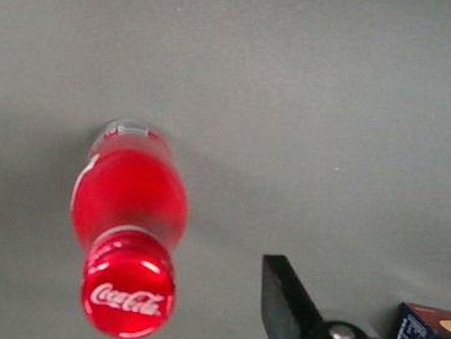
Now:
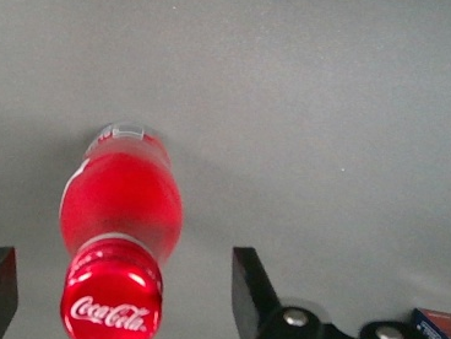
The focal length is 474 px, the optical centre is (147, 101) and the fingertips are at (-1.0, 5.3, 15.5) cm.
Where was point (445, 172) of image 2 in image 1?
[434, 173]
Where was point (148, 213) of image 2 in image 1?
[159, 207]
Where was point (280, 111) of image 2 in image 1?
[278, 111]
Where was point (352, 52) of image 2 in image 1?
[349, 56]
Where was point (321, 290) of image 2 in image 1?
[313, 284]
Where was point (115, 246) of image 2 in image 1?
[131, 237]
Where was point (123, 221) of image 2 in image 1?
[136, 214]
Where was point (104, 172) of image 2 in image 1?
[115, 168]
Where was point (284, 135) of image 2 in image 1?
[282, 135]
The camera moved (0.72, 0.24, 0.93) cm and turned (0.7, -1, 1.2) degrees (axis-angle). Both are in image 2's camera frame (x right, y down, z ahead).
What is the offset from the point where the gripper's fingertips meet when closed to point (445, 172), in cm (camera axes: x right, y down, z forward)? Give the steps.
Match in image 1: (434, 173)
Lens distortion: small
Without the rotation = (434, 173) rotated by (-0.7, 1, -1.2) degrees = (448, 174)
Parallax in x = 448 − 445 = 3 px, too small to triangulate
Estimated depth ≈ 30.2 cm
Right of the camera ≈ 19.2 cm
Down from the camera ≈ 4.6 cm
From the fingertips = (right, down, depth) − fingertips = (19.2, 4.6, 30.2) − (-1.0, 5.3, 15.5) = (20.2, -0.7, 14.7) cm
Between the fingers? no
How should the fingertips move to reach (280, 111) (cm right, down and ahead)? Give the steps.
Match in image 1: (278, 111)
Lens distortion: small
Without the rotation = (278, 111) rotated by (-0.7, 1, -1.2) degrees = (287, 114)
Parallax in x = 287 − 280 = 7 px, too small to triangulate
Estimated depth ≈ 29.3 cm
Right of the camera = (x − centre x) × depth ÷ focal length = (280 − 147) × 29.3 ÷ 474 = 8.2 cm
Down from the camera = (y − centre y) × depth ÷ focal length = (111 − 101) × 29.3 ÷ 474 = 0.6 cm
From the fingertips = (right, down, depth) − fingertips = (8.2, 0.6, 29.3) − (-1.0, 5.3, 15.5) = (9.2, -4.7, 13.8) cm
Between the fingers? no
